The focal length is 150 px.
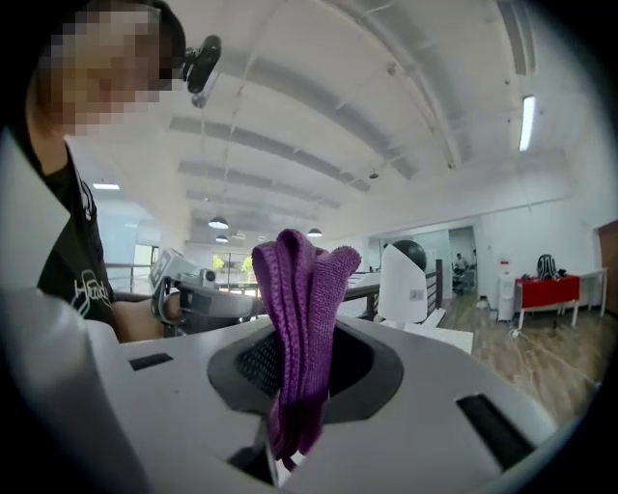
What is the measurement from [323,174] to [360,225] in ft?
8.193

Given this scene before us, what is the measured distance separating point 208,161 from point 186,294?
4.614 m

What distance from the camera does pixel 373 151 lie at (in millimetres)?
2748

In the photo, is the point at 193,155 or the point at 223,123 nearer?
the point at 223,123

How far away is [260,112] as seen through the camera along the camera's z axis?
6.816ft

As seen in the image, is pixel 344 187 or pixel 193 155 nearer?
pixel 193 155

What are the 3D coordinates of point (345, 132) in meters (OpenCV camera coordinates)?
(0.709, -2.141, 2.333)

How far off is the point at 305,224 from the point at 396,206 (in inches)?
179.70

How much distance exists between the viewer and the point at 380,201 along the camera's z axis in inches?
183.32

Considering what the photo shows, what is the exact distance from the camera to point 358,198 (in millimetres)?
5395

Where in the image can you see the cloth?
(300, 317)

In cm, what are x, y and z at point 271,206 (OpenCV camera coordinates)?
(-153.4, -161.4, 599.2)

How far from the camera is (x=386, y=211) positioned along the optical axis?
4500 millimetres

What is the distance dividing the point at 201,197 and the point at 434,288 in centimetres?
755.4

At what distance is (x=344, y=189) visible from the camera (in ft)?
16.021

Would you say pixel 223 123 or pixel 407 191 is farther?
pixel 407 191

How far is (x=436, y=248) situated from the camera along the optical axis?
4.222 m

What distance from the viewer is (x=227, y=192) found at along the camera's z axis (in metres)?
4.627
